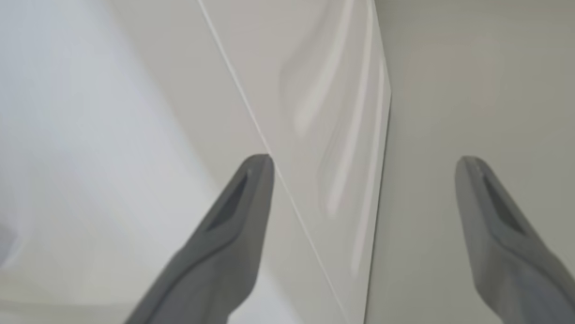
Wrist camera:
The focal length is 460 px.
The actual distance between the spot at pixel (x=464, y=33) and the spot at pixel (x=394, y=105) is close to 0.145 meters.
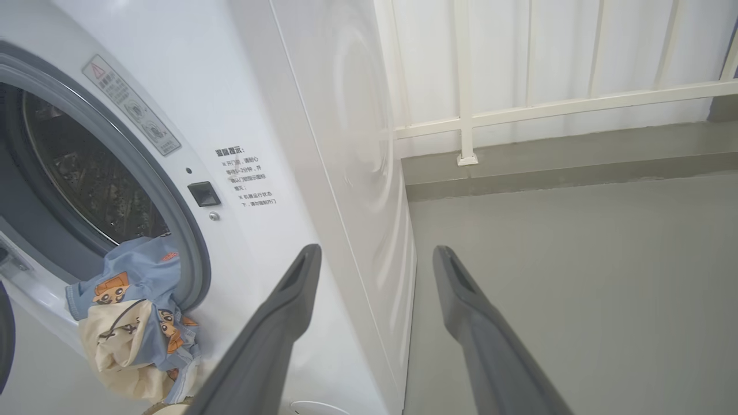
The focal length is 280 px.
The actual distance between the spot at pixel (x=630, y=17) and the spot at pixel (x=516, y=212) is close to 0.458 meters.
